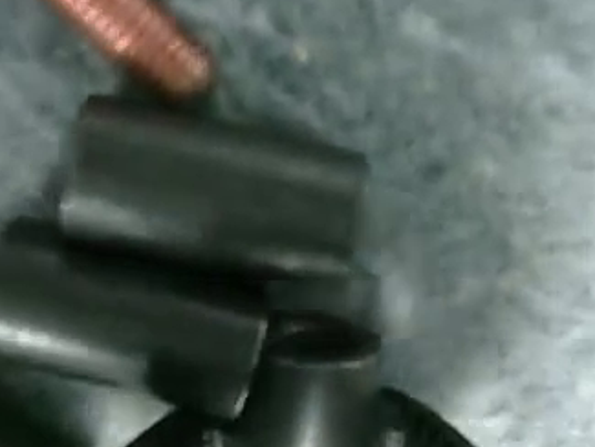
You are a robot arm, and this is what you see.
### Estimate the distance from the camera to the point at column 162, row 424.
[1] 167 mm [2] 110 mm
[2] 110 mm

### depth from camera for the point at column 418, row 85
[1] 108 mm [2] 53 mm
[1] 108 mm

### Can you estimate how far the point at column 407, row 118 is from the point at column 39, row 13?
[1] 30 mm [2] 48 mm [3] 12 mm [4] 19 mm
[2] 48 mm

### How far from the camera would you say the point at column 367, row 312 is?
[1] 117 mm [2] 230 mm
[1] 117 mm

